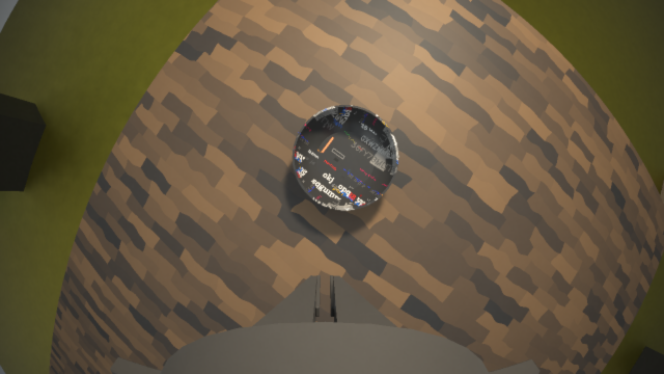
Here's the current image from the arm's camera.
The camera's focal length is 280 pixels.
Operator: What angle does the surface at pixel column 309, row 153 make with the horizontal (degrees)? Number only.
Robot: 42
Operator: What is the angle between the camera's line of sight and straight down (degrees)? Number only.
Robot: 3
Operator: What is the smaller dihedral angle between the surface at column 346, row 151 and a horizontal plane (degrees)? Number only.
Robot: 0
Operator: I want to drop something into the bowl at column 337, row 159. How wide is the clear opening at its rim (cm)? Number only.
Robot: 8
